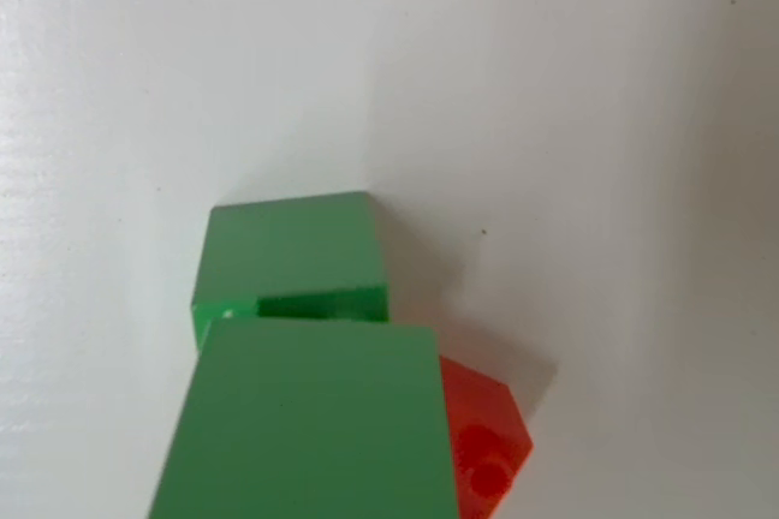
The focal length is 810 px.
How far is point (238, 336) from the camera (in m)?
0.115
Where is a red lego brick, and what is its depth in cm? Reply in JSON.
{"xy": [491, 441], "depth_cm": 15.8}
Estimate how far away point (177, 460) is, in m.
0.091
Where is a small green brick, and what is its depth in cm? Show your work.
Location: (291, 256)
Edge pixels: (197, 276), (381, 254)
Apparent size = √((381 − 197)² + (276 − 254)²) = 185 px
Physical size ≈ 3.2 cm
Depth = focal length × physical size / apparent size = 810 × 3.2 / 185 = 14.0 cm
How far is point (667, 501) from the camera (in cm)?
19.0
